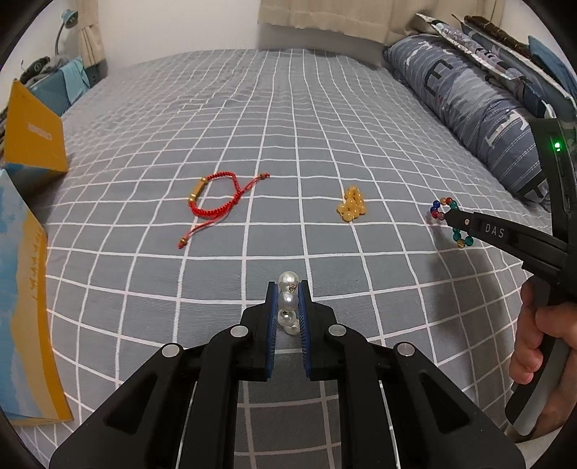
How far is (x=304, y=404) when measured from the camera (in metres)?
0.114

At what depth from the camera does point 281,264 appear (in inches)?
6.91

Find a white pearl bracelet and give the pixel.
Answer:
(287, 299)

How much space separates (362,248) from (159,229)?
191 mm

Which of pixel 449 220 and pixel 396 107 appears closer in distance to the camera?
pixel 449 220

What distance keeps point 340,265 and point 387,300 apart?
0.049m

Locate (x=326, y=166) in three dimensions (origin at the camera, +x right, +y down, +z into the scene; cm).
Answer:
(5.1, -9.0, 27.4)

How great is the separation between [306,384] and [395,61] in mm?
1117

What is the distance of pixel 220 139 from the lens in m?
0.305

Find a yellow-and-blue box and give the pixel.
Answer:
(22, 325)

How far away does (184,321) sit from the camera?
0.140m

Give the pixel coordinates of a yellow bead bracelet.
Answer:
(352,207)

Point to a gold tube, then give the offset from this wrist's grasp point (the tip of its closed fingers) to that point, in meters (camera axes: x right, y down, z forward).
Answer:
[198,188], offset (-0.094, -0.086, 0.086)

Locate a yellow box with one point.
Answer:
[34, 134]

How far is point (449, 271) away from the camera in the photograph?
0.607 feet

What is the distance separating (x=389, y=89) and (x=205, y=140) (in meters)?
0.722

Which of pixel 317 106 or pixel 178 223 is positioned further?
pixel 317 106

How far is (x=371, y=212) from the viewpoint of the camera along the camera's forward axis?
0.226 metres

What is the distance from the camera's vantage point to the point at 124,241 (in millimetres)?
173

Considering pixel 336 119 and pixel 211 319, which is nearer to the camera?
pixel 211 319

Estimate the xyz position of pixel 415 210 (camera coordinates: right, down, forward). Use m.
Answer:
(0.156, -0.032, 0.237)

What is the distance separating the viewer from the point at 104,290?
140 mm
